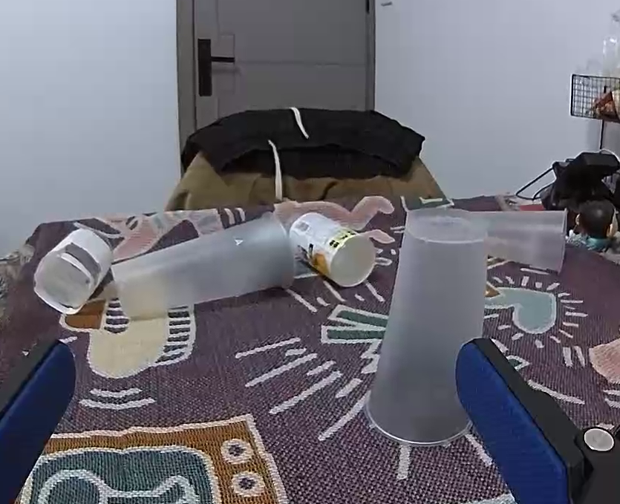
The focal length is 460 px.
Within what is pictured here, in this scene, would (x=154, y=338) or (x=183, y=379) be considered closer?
(x=183, y=379)

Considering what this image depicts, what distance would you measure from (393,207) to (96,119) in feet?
4.630

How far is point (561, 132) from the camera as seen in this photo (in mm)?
1076

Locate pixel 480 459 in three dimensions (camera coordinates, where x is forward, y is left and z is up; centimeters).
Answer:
(27.9, -12.0, -14.4)

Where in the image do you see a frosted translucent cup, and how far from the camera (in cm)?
(428,321), 27.7 cm

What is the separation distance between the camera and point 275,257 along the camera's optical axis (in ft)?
1.584

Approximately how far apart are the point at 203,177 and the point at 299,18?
4.200 ft

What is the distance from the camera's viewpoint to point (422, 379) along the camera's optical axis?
287mm

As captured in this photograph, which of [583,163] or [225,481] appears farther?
[583,163]

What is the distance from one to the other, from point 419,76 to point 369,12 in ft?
1.584

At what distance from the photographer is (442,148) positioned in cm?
162.1

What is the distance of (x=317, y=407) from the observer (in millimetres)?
338

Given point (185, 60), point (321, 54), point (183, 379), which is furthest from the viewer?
point (321, 54)

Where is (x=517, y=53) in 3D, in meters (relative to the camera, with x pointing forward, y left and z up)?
(1.163, -0.632, 0.566)

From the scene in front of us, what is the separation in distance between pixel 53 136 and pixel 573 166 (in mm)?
1780

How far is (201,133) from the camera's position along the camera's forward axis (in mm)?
877

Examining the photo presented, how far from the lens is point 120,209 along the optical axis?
5.937 feet

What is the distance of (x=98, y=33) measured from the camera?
4.985ft
